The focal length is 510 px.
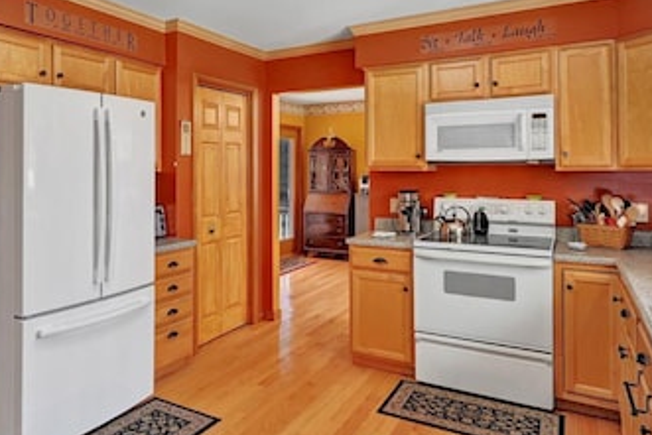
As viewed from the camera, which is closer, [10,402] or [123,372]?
[10,402]

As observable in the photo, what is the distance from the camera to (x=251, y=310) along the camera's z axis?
14.7ft

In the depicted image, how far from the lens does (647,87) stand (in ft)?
9.94

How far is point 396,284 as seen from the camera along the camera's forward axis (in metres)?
3.49

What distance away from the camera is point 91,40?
115 inches

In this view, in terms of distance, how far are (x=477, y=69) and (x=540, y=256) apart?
4.22ft

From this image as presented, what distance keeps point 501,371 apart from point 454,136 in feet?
4.75

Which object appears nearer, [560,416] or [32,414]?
[32,414]

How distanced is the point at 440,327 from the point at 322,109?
16.6ft

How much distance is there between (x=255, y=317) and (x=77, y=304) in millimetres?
2192

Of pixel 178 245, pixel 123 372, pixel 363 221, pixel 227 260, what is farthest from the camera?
pixel 363 221

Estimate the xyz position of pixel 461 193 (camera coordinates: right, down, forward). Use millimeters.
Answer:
(948, -198, 3839)

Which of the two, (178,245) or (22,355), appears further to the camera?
(178,245)

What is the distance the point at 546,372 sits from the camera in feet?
10.3

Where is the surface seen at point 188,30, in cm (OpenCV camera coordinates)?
(-102, -139, 351)

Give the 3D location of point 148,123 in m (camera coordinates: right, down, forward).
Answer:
(-1.04, -0.56, 2.80)

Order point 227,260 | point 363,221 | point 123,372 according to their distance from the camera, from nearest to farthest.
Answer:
1. point 123,372
2. point 227,260
3. point 363,221

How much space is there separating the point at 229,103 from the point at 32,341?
2.48 metres

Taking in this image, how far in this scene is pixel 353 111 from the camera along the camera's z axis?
759 cm

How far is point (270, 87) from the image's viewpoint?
4.50 m

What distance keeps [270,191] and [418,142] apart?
1466 millimetres

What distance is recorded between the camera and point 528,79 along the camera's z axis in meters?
3.38

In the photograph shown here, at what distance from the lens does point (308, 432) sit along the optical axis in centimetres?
280
